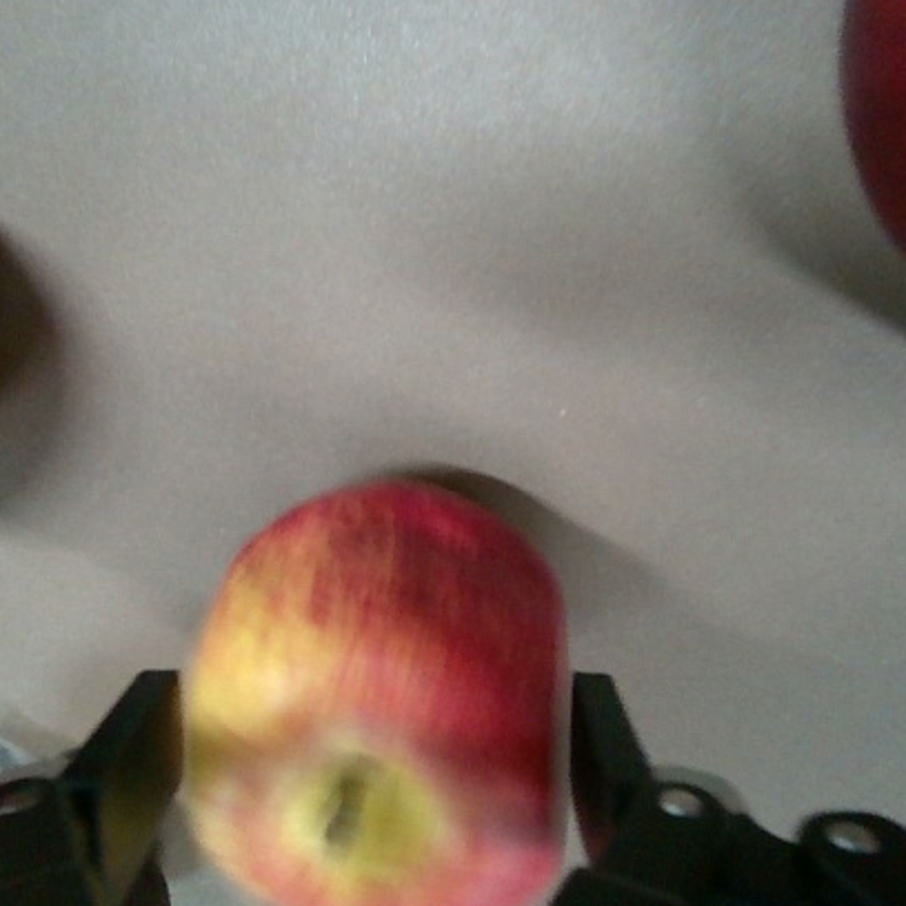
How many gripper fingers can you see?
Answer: I can see two gripper fingers.
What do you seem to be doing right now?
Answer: I seem to be picking up or holding an apple with my gripper.
What's the camera's distance to the apple near (378, 713) (inches)? Return JSON.
Answer: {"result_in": 4.8}
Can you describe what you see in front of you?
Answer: I see a red and yellow apple between the two black fingers of my gripper, over a plain grey surface. Part of a dark red, rounded object shows at the upper right edge, and a dark, blurry object is cut off at the left edge. Soft shadows fall across the surface.
In the wrist camera, up or down from the end effector centerline, how far is the apple near (378, 713) (inches)? Return JSON. Positive means down.
Answer: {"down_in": -0.9}
